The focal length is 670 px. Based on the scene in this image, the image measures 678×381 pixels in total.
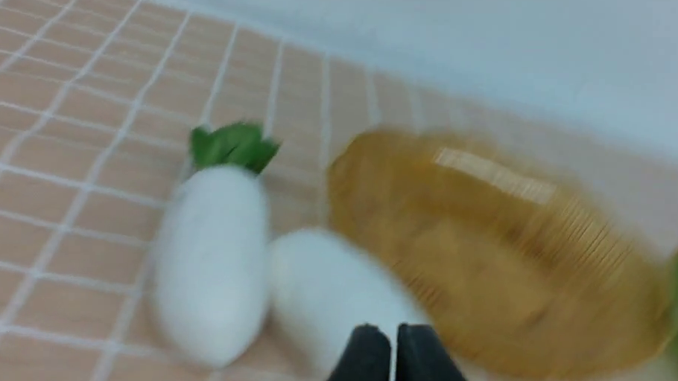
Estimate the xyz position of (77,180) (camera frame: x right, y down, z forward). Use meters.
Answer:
(-0.156, -0.006, 0.414)

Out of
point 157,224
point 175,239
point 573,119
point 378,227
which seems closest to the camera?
point 175,239

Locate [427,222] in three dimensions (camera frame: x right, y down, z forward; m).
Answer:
(0.067, 0.024, 0.508)

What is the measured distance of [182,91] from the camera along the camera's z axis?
0.554m

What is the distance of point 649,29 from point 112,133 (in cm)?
57.6

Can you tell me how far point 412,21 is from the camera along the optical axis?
730 mm

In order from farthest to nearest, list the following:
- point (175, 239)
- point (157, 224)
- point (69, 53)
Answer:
point (69, 53), point (157, 224), point (175, 239)

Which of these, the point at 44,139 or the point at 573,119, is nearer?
the point at 44,139

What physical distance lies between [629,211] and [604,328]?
0.230 m

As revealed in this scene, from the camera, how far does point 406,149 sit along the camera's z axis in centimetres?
52.1

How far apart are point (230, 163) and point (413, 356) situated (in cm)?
32.9

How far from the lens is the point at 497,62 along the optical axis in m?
0.752

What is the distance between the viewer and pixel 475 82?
76.9 centimetres

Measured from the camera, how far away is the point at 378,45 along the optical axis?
2.456 feet

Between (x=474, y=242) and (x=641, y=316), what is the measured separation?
5.07 inches

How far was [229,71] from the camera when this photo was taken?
2.020 ft

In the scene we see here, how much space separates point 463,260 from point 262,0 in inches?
15.41

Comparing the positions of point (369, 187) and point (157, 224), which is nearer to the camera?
point (157, 224)

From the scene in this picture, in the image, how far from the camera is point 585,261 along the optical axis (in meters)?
0.508

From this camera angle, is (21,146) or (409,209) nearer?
(21,146)

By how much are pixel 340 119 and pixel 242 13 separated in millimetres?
206

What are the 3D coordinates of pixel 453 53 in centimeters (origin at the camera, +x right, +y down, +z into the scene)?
(12.8, -15.3, 74.8)

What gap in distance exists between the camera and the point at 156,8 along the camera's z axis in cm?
68.2
